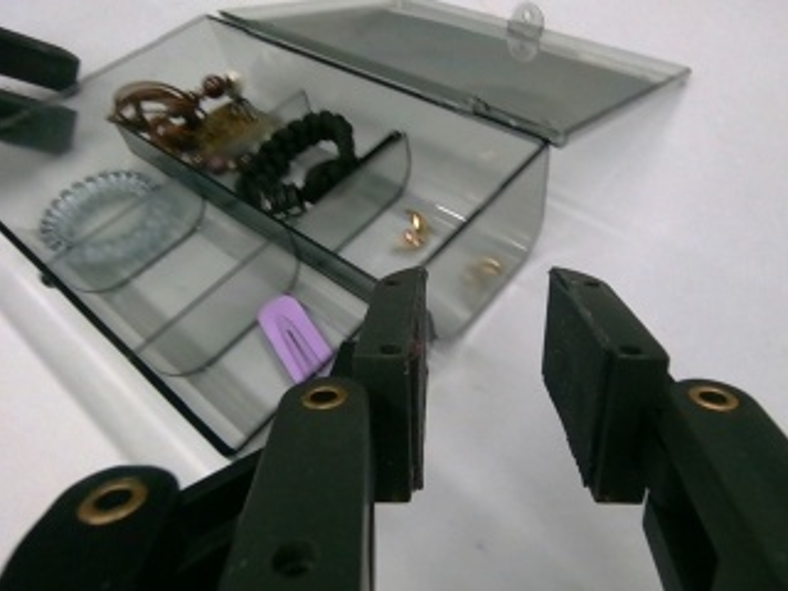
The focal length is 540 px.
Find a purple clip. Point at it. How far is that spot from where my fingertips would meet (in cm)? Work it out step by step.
Where the fingertips would meet: at (484, 326), depth ~ 11.2 cm
Purple clip: at (299, 345), depth ~ 17.3 cm
Forward = object depth - fingertip depth = 17.3 - 11.2 = 6.1 cm
Right of the fingertips ~ -5.5 cm
Down from the fingertips ~ 1.0 cm
Total distance = sqrt(forward**2 + right**2 + down**2) = sqrt(6.1**2 + (-5.5)**2 + 1.0**2) = 8.3 cm
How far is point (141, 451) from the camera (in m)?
0.162
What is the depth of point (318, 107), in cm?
22.8
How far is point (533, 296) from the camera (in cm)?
18.2
